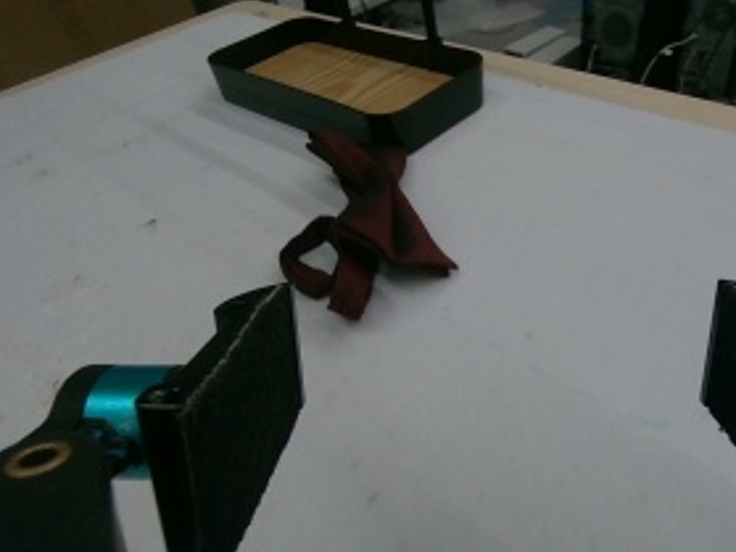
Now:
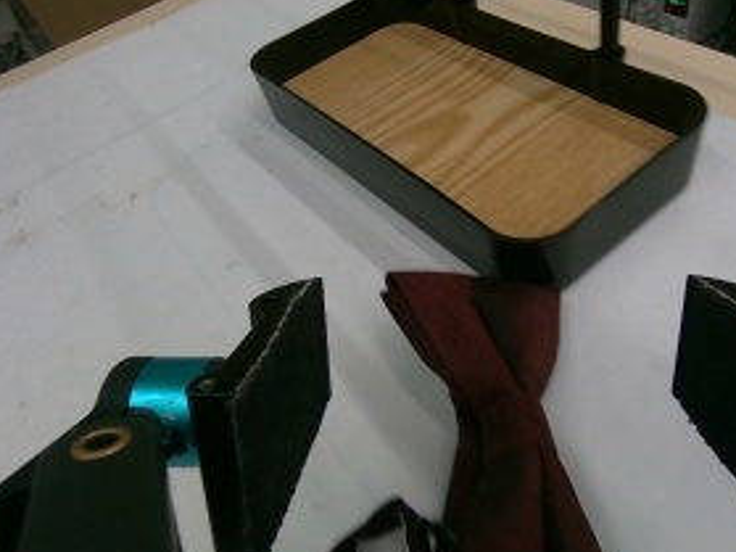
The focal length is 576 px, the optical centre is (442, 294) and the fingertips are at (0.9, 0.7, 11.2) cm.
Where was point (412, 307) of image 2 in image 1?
[324, 144]
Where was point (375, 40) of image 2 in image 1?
[291, 53]
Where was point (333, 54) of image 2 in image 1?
[263, 59]
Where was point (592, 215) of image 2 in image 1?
[419, 104]
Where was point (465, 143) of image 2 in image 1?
[353, 95]
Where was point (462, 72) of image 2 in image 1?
[349, 64]
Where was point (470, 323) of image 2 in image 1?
[357, 150]
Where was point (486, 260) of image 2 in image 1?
[365, 133]
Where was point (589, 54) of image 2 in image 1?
[422, 43]
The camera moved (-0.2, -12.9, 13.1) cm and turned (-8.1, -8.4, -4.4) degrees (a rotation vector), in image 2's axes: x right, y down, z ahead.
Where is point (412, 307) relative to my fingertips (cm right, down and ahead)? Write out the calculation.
In image 1: (324, 144)
Lens distortion: small
Corrected for the turn = (324, 144) rotated by (8.1, 8.4, 4.4) degrees = (422, 51)
Parallax in y = 51 − 307 = -256 px
Pixels from centre = 51 − 294 = -243 px
Depth = (focal length × move down − pixels from centre × move ahead) / parallax = (576 × (-12.9) − (-243) × 13.1) / (-256) = (-7430.4 − (-3183.3)) / (-256) = -4247.1 / (-256) = 16.6 cm
Right of the camera = (x − centre x) × depth / focal length = (412 − 442) × 16.6 / 576 = -0.9 cm
Down from the camera = (y − centre y) × depth / focal length = (307 − 294) × 16.6 / 576 = 0.4 cm
From the fingertips = (right, down, depth) − fingertips = (-0.9, 0.4, 16.6) − (0.9, 0.7, 11.2) = (-1.8, -0.3, 5.4) cm
Between the fingers? no
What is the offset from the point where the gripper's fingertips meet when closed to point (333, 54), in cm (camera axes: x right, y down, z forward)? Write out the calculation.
In image 1: (263, 59)
Lens distortion: small
Corrected for the turn = (263, 59) rotated by (8.1, 8.4, 4.4) degrees = (365, -43)
Parallax in y = -43 − 54 = -97 px
Pixels from centre = -43 − 294 = -337 px
Depth = (focal length × move down − pixels from centre × move ahead) / parallax = (576 × (-12.9) − (-337) × 13.1) / (-97) = (-7430.4 − (-4414.7)) / (-97) = -3015.7 / (-97) = 31.1 cm
Right of the camera = (x − centre x) × depth / focal length = (333 − 442) × 31.1 / 576 = -5.9 cm
Down from the camera = (y − centre y) × depth / focal length = (54 − 294) × 31.1 / 576 = -13.0 cm
From the fingertips = (right, down, depth) − fingertips = (-5.9, -13.0, 31.1) − (0.9, 0.7, 11.2) = (-6.8, -13.7, 19.9) cm
Between the fingers? no
